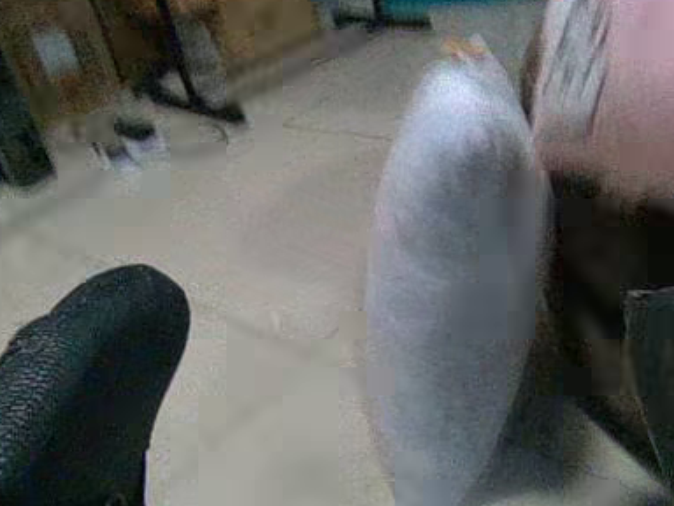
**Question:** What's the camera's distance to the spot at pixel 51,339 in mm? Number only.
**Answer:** 74

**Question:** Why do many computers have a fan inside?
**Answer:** The fan moves air to keep the parts from overheating.

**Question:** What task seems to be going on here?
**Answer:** The gripper may be moving to handle a soft-looking item, but the exact task isn't clear.

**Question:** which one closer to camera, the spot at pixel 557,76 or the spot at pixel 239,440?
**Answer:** spot at pixel 557,76

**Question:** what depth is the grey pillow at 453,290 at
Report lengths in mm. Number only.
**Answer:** 544

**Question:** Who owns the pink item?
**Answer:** Can't tell from the photo.

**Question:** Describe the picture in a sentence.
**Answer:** A blurry view of a pale floor shows a long, rounded whitish-grey object, a black textured shape on the left, something pink on the right and brown items in the background.

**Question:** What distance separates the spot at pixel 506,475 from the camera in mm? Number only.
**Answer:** 696

